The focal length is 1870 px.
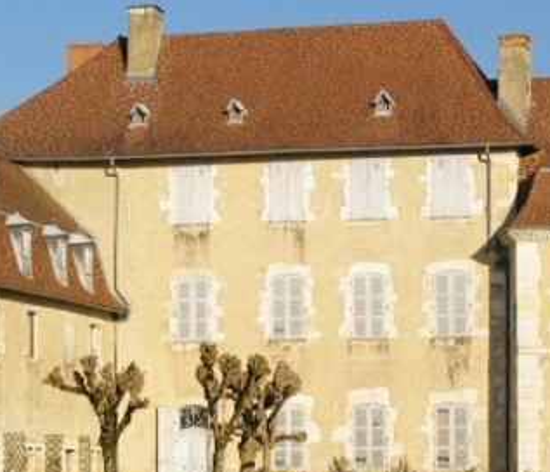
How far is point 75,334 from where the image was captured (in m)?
38.9

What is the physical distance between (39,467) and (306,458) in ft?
19.1

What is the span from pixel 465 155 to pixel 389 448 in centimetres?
630

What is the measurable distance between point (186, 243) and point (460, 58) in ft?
23.7

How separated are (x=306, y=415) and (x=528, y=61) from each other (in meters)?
9.02

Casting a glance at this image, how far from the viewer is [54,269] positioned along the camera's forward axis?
124ft

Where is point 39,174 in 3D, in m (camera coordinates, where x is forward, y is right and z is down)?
(41.30, -5.22, -1.37)

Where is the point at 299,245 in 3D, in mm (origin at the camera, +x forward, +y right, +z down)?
(39849, 514, 205)

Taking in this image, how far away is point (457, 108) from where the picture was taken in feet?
130

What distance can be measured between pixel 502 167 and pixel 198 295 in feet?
23.0

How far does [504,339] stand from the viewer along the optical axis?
38900 millimetres

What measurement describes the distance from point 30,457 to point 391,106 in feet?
35.1

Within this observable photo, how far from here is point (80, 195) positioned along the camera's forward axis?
41.0m

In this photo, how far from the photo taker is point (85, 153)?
40.6 m

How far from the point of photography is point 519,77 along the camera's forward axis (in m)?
40.5

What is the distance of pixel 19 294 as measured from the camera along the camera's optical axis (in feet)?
119

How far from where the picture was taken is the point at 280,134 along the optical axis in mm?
39846

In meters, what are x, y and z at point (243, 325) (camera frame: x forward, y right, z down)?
(40.00, -0.67, 1.91)
